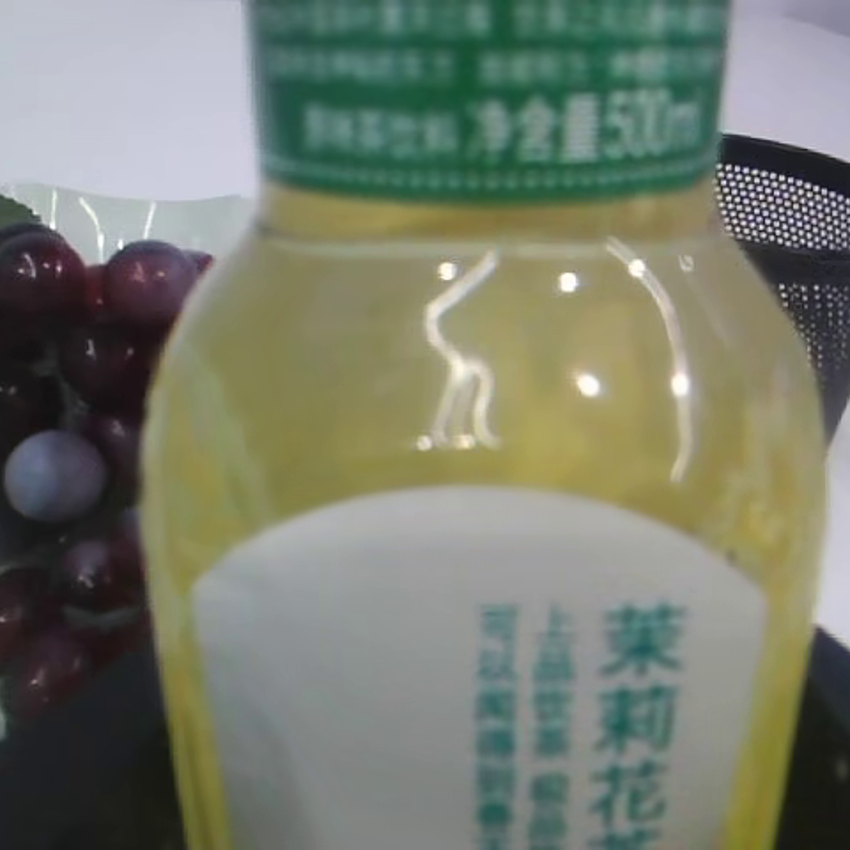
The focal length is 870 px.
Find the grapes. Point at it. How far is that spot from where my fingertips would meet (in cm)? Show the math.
Where the fingertips would meet: pixel (484, 625), depth ≈ 12.0 cm
Grapes: pixel (25, 479), depth ≈ 16.7 cm
Forward = object depth - fingertip depth = 16.7 - 12.0 = 4.7 cm
Right of the fingertips ≈ -8.7 cm
Down from the fingertips ≈ -1.6 cm
Straight-line distance = √(forward² + right² + down²) = √(4.7² + (-8.7)² + (-1.6)²) = 10.0 cm
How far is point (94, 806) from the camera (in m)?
0.067
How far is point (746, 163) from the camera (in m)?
0.253
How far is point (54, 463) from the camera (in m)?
0.169
